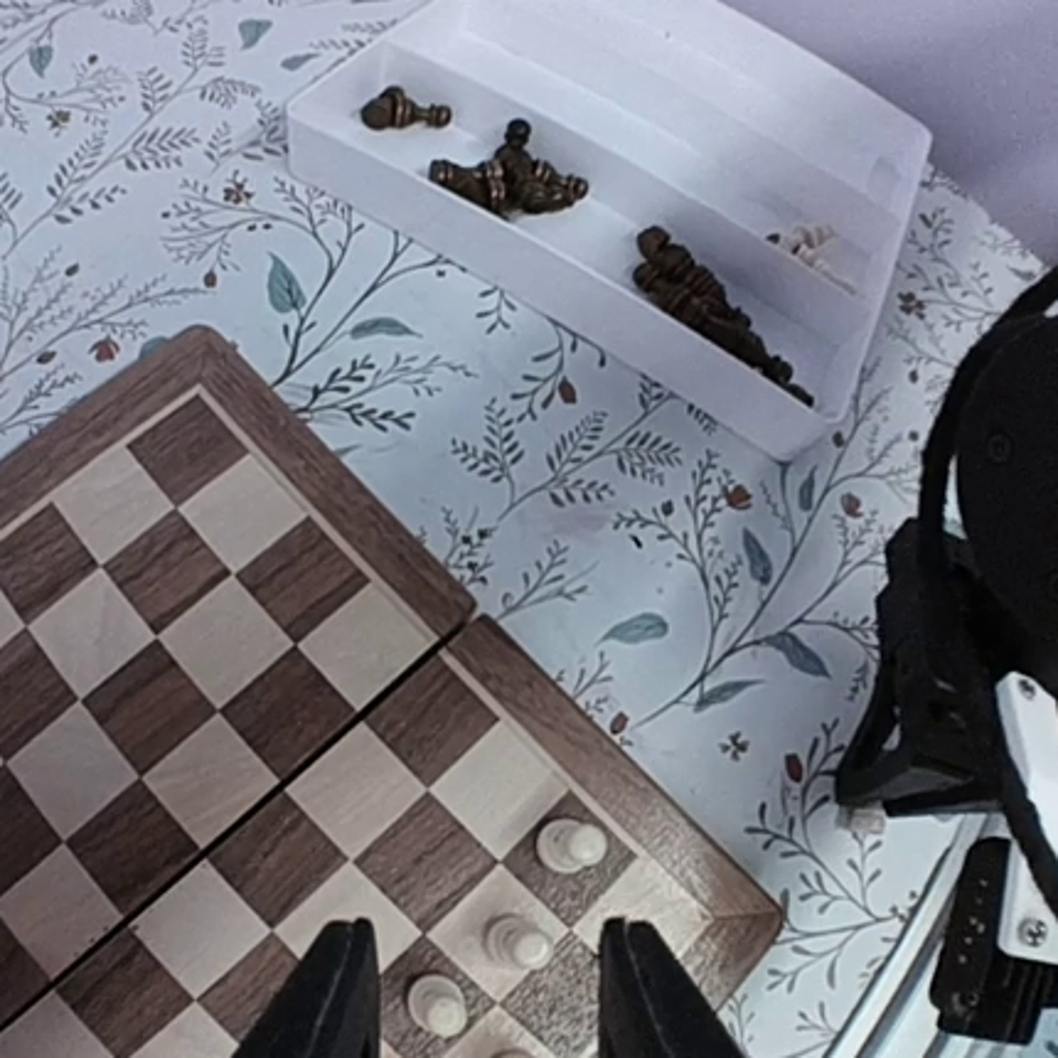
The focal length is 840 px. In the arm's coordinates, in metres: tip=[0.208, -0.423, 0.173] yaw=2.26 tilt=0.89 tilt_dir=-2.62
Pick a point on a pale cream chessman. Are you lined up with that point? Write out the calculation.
Pale cream chessman: at (574, 845)
Where the gripper would land, going straight down: (390, 916)
Offset right in the picture ≈ 0.051 m
Offset up in the picture ≈ 0.021 m
Picture right, in the arm's axes = (cos(yaw), sin(yaw)) = (cos(2.26), sin(2.26)) = (-0.636, 0.772)
Picture up, in the arm's axes = (-sin(yaw), cos(yaw)) = (-0.772, -0.636)
Move = offset right × picture right + offset up × picture up = 0.051 × (-0.636, 0.772) + 0.021 × (-0.772, -0.636) = (-0.049, 0.026) m
Target = tip + move = (0.208, -0.423) + (-0.049, 0.026) = (0.159, -0.397) m
Length of the move = √((-0.049)² + 0.026²) = 0.055 m
Lined up (within 0.02 m)? 0.055 ≥ 0.02, so no
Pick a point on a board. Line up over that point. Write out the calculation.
Board: at (131, 631)
Where the gripper would land, going straight down: (390, 916)
Offset right in the picture ≈ -0.081 m
Offset up in the picture ≈ 0.079 m
Picture right, in the arm's axes = (cos(yaw), sin(yaw)) = (cos(2.26), sin(2.26)) = (-0.636, 0.772)
Picture up, in the arm's axes = (-sin(yaw), cos(yaw)) = (-0.772, -0.636)
Move = offset right × picture right + offset up × picture up = -0.081 × (-0.636, 0.772) + 0.079 × (-0.772, -0.636) = (-0.009, -0.113) m
Target = tip + move = (0.208, -0.423) + (-0.009, -0.113) = (0.199, -0.536) m
Length of the move = √((-0.009)² + (-0.113)²) = 0.113 m
Lined up before moving (within 0.02 m)? 0.113 ≥ 0.02, so no
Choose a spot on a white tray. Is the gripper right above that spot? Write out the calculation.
White tray: at (709, 131)
Where the gripper would land, going straight down: (390, 916)
Offset right in the picture ≈ 0.145 m
Offset up in the picture ≈ 0.362 m
Picture right, in the arm's axes = (cos(yaw), sin(yaw)) = (cos(2.26), sin(2.26)) = (-0.636, 0.772)
Picture up, in the arm's axes = (-sin(yaw), cos(yaw)) = (-0.772, -0.636)
Move = offset right × picture right + offset up × picture up = 0.145 × (-0.636, 0.772) + 0.362 × (-0.772, -0.636) = (-0.372, -0.118) m
Target = tip + move = (0.208, -0.423) + (-0.372, -0.118) = (-0.164, -0.541) m
Length of the move = √((-0.372)² + (-0.118)²) = 0.390 m
Lined up (within 0.02 m)? 0.390 ≥ 0.02, so no
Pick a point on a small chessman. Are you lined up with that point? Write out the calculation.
Small chessman: at (682, 286)
Where the gripper would land, going straight down: (390, 916)
Offset right in the picture ≈ 0.113 m
Offset up in the picture ≈ 0.245 m
Picture right, in the arm's axes = (cos(yaw), sin(yaw)) = (cos(2.26), sin(2.26)) = (-0.636, 0.772)
Picture up, in the arm's axes = (-sin(yaw), cos(yaw)) = (-0.772, -0.636)
Move = offset right × picture right + offset up × picture up = 0.113 × (-0.636, 0.772) + 0.245 × (-0.772, -0.636) = (-0.261, -0.069) m
Target = tip + move = (0.208, -0.423) + (-0.261, -0.069) = (-0.053, -0.492) m
Length of the move = √((-0.261)² + (-0.069)²) = 0.270 m
Lined up (within 0.02 m)? 0.270 ≥ 0.02, so no
